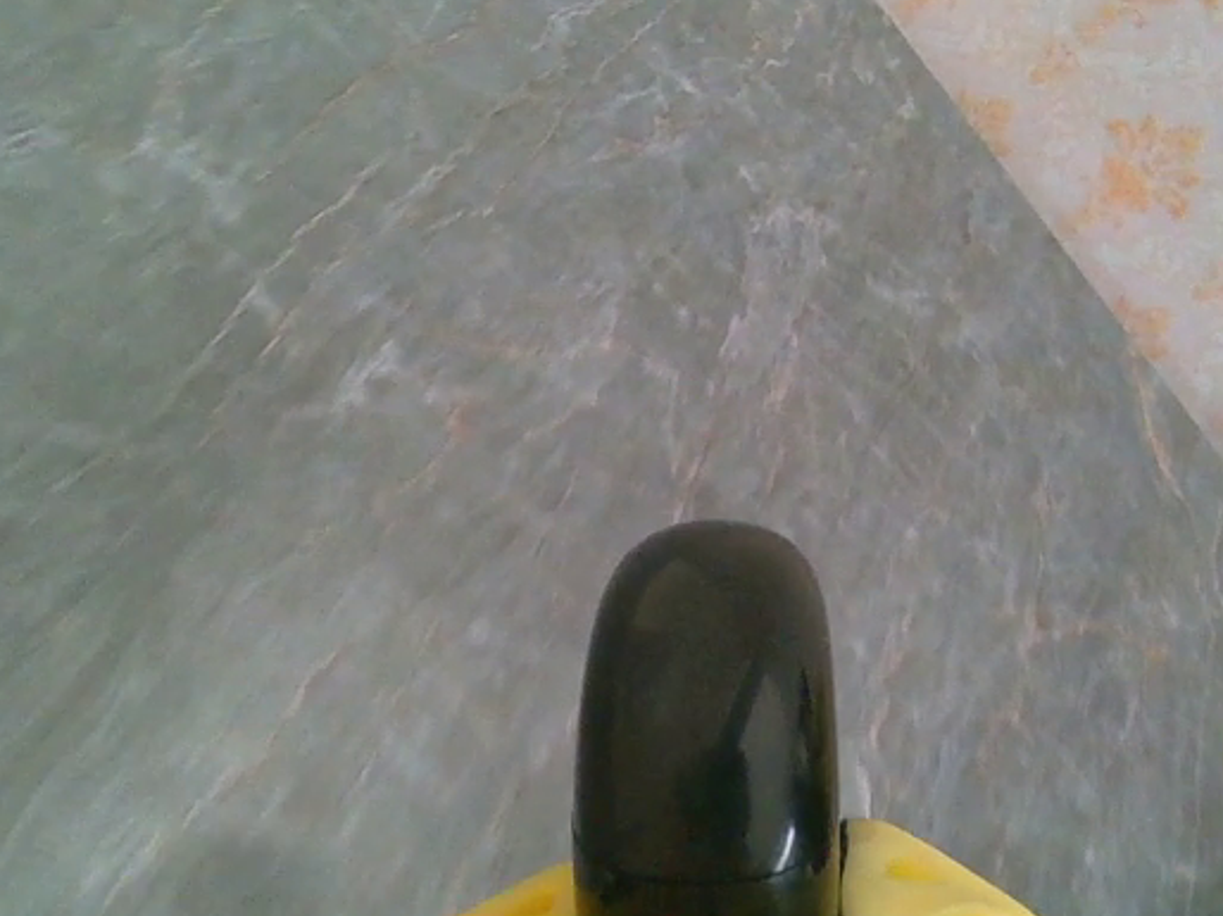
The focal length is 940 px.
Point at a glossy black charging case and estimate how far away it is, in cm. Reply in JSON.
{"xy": [705, 741], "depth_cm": 6.6}
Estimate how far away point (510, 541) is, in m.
0.239
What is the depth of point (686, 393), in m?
0.290
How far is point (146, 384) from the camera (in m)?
0.204
